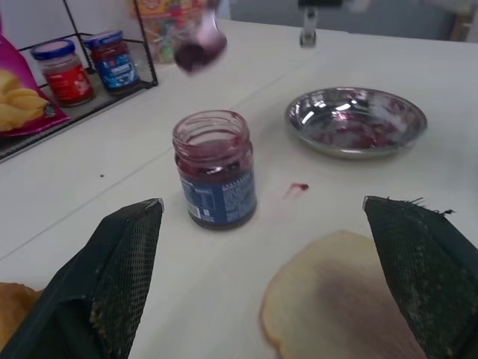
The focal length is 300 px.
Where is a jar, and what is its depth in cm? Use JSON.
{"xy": [215, 180], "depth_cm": 20.0}
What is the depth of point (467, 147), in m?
0.288
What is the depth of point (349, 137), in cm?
31.2
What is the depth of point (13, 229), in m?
0.255
